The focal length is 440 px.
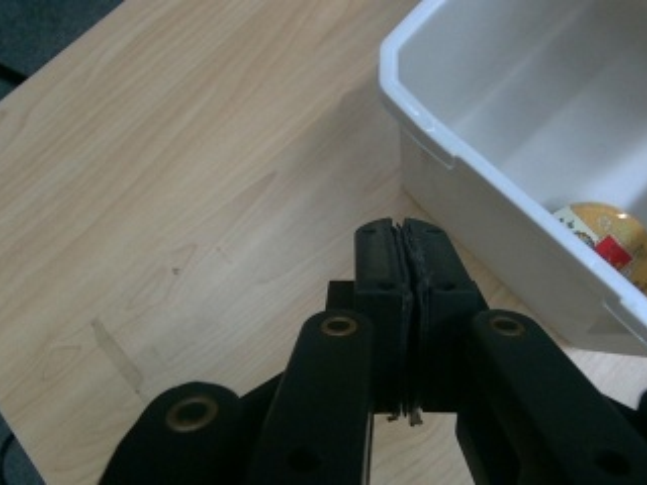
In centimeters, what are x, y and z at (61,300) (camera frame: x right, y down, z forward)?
(-17.4, 3.9, 30.5)

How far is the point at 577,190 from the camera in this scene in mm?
264

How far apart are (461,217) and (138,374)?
0.725ft

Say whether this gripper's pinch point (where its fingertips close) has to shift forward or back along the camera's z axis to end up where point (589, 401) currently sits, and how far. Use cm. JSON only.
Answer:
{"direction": "back", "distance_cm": 5.7}

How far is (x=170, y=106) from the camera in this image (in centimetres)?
32.5

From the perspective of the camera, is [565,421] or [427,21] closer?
[565,421]

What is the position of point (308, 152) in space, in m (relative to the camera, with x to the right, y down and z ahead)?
(-0.010, -0.061, 0.300)

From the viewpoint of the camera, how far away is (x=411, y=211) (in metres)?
0.281

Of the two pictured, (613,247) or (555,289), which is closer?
(555,289)

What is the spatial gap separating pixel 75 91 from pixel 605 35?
15.04 inches

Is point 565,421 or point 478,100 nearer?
point 565,421

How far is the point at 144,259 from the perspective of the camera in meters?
0.302

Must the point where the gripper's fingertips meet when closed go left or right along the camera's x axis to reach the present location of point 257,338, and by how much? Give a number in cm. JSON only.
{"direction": "left", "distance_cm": 5.9}

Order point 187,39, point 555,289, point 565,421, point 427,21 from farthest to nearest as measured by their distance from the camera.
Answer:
point 187,39 > point 555,289 > point 427,21 > point 565,421

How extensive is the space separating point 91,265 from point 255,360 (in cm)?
13.2

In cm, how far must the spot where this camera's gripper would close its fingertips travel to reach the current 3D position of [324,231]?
17.5

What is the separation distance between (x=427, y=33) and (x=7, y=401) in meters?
0.331

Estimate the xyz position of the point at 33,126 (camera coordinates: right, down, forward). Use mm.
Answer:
(-214, -86, 340)

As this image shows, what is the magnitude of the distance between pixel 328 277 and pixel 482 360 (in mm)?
212

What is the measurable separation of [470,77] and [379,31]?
8.3cm

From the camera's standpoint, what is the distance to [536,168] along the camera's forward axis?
0.271 meters

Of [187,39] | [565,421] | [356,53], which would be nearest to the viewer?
[565,421]

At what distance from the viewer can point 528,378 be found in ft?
0.199

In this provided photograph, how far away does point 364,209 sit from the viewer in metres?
0.285

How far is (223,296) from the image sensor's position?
0.945ft

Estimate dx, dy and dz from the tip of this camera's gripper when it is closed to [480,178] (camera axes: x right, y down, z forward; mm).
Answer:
(37, -30, 39)

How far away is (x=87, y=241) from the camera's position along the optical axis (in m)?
0.312
